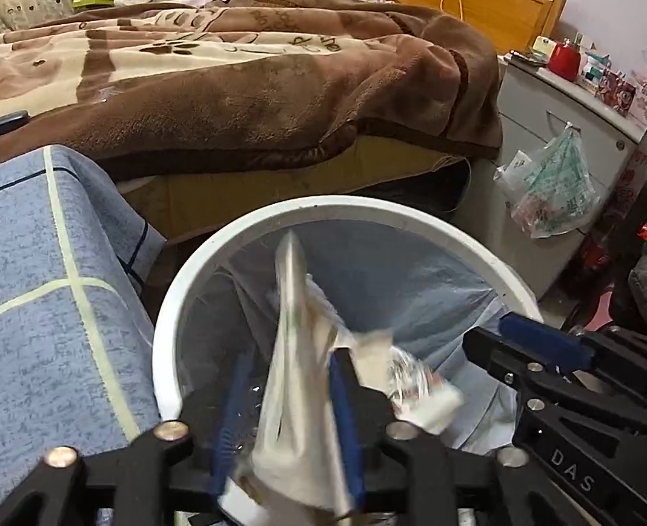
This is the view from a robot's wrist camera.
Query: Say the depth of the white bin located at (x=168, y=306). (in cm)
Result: About 18.8 centimetres.
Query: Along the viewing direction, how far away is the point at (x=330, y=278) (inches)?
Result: Close to 11.9 inches.
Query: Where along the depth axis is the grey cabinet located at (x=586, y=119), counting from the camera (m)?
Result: Close to 0.653 metres.
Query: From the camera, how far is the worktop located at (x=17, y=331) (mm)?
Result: The depth is 156 millimetres.
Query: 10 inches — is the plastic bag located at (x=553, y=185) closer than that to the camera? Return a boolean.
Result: false
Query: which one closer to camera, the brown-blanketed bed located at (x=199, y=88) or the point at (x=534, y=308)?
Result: It's the point at (x=534, y=308).
